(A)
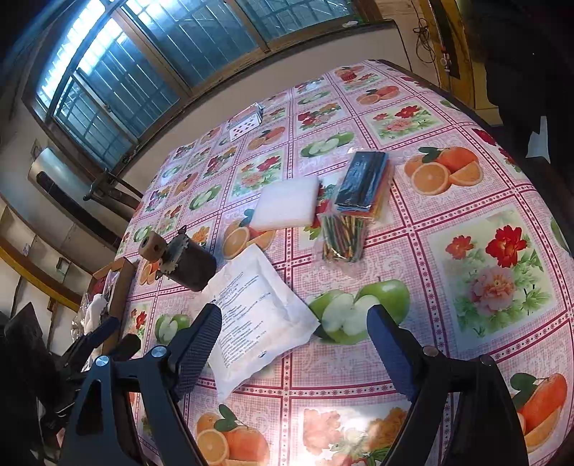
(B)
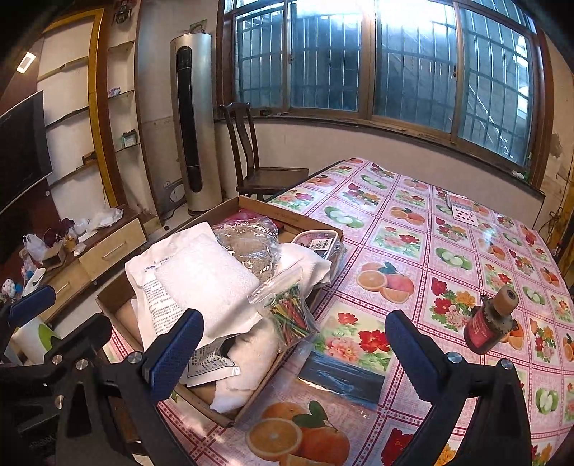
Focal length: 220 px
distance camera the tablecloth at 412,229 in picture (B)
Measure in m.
about 0.428 metres

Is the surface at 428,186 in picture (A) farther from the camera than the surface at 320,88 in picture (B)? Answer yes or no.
no

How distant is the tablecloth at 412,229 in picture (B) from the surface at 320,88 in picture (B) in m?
about 1.590 metres

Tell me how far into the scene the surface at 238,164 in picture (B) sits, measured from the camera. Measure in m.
about 1.219 metres

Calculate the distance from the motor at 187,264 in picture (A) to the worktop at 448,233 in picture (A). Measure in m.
about 0.273 metres

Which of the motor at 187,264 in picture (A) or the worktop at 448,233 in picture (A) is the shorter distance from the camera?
the worktop

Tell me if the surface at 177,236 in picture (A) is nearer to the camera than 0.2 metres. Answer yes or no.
no

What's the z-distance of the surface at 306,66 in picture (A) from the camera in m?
about 0.980 metres

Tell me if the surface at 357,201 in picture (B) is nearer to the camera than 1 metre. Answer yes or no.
yes

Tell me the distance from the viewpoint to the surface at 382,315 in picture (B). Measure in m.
about 0.261 metres

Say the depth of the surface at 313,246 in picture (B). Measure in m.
about 0.292 metres

